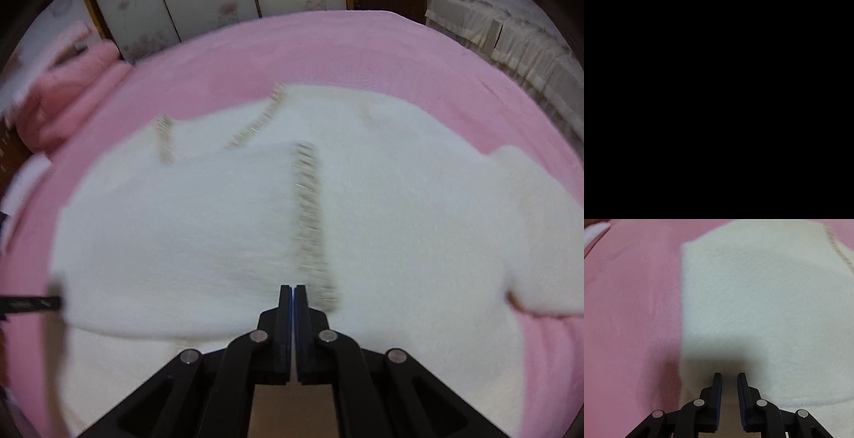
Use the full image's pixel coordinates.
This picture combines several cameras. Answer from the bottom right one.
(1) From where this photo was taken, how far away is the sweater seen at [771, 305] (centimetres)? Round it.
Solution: 12 centimetres from the camera.
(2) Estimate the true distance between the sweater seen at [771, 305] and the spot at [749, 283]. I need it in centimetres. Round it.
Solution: Estimated: 3 centimetres.
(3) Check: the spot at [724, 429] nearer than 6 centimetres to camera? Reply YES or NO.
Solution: NO
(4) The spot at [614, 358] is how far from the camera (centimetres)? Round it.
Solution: Looks like 13 centimetres.
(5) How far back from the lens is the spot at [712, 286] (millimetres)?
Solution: The camera is 131 millimetres from the spot at [712, 286].
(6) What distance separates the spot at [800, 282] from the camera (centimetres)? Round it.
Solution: I'd estimate 12 centimetres.
